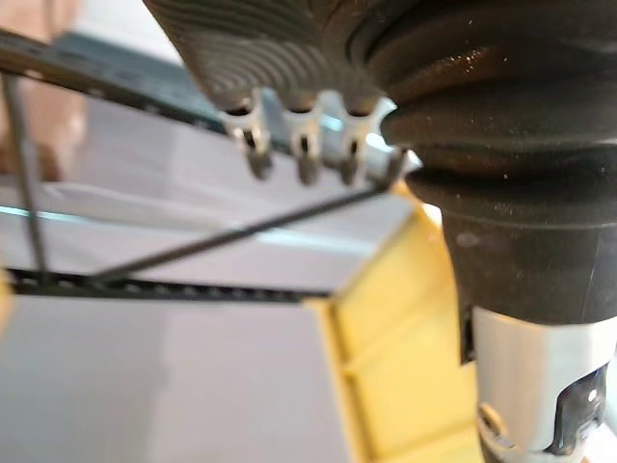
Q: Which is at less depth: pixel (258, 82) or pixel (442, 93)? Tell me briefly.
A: The closer one is pixel (442, 93).
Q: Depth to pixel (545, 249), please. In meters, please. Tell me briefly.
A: Approximately 0.066 m.
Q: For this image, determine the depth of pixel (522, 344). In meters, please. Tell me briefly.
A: Its depth is about 0.079 m.
